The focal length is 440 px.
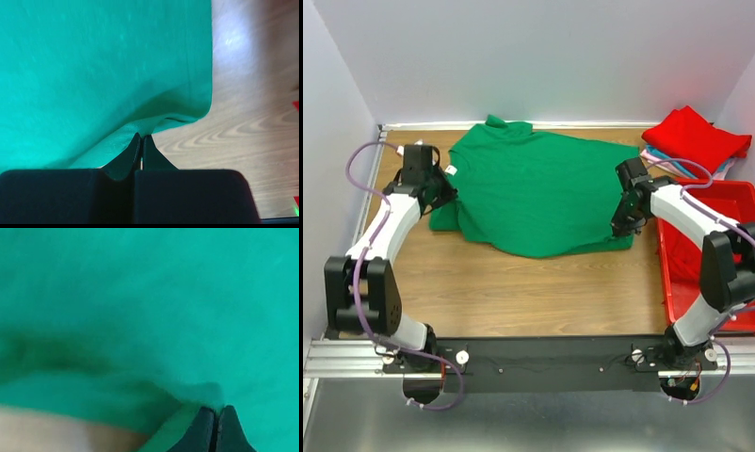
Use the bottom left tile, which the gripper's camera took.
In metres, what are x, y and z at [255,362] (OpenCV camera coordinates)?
(0.069, 0.014, 0.283)

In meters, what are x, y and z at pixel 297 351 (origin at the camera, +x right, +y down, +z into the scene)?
(0.100, 0.008, 0.290)

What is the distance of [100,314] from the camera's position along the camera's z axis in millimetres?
254

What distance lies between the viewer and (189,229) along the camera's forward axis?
0.256 meters

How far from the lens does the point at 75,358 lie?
25.5 centimetres

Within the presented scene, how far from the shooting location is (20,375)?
0.817ft

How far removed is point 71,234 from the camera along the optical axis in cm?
24.3

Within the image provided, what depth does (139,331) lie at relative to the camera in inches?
10.26

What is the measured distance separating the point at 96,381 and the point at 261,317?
109 millimetres

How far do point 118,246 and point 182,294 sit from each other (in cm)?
4.5

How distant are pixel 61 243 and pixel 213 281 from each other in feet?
0.284

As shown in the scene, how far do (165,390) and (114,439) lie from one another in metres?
0.042

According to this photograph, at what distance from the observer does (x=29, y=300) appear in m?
0.243

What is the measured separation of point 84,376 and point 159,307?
0.057 metres

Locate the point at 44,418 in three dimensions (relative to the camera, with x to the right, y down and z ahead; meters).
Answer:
(-0.057, 0.044, 0.258)

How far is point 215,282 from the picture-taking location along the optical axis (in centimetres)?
26.6

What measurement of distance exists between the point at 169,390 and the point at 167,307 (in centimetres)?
5.0

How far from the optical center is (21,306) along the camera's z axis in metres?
0.243
